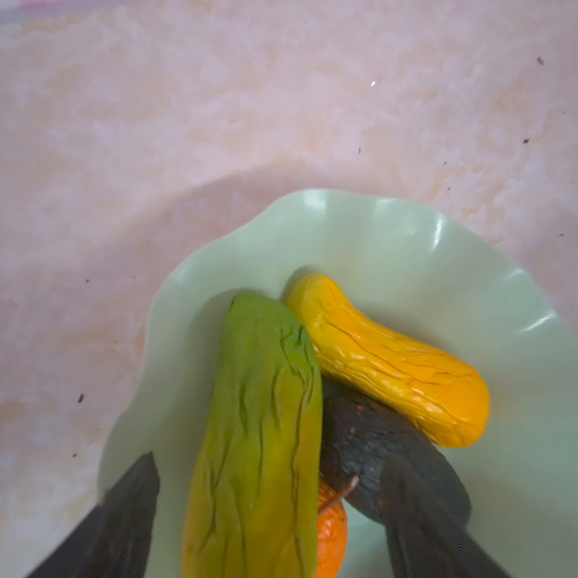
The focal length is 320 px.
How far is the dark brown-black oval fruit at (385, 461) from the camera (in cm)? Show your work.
Real size: about 4.3 cm
Edge pixels: (351, 504), (414, 426)
Size in pixels = sqrt((414 - 351)^2 + (504 - 426)^2) = 100 px
Distance = focal length * real size / size in pixels = 320 * 4.3 / 100 = 13.8 cm
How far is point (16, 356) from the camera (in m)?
0.178
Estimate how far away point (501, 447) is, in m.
0.176
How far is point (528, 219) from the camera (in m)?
0.257
